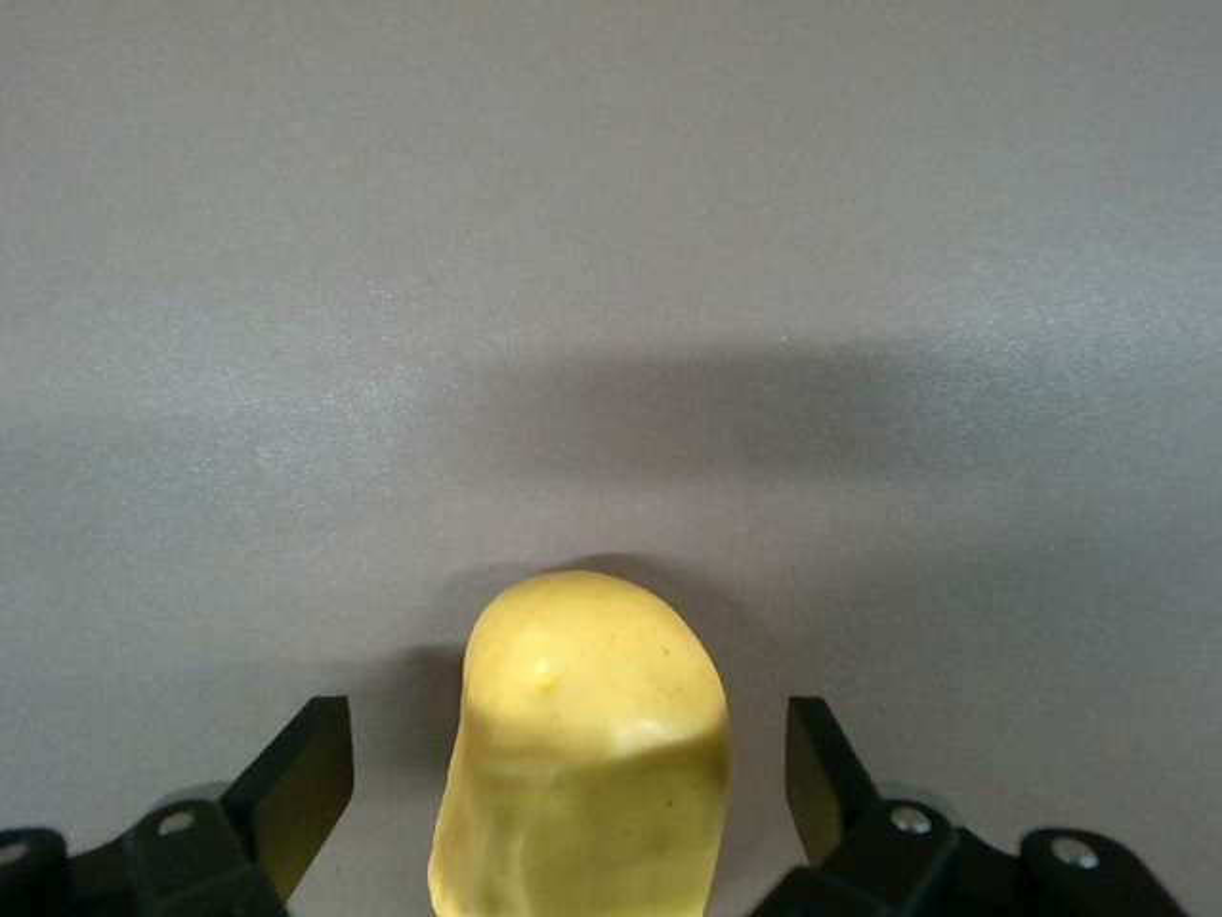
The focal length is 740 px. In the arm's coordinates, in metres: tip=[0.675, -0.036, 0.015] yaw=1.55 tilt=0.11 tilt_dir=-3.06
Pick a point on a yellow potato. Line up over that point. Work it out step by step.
Yellow potato: pixel (583, 736)
Spot straight below the gripper: (570, 746)
Gap right in the picture ≈ 0.006 m
Gap up in the picture ≈ 0.013 m
Picture right, in the arm's axes = (cos(yaw), sin(yaw)) = (cos(1.55), sin(1.55)) = (0.021, 1.000)
Picture up, in the arm's axes = (-sin(yaw), cos(yaw)) = (-1.000, 0.021)
Move = gap right × picture right + gap up × picture up = 0.006 × (0.021, 1.000) + 0.013 × (-1.000, 0.021) = (-0.013, 0.006) m
Target = tip + move = (0.675, -0.036) + (-0.013, 0.006) = (0.662, -0.030) m
Length of the move = √((-0.013)² + 0.006²) = 0.014 m
Lined up before moving (within 0.02 m)? 0.014 < 0.02, so yes
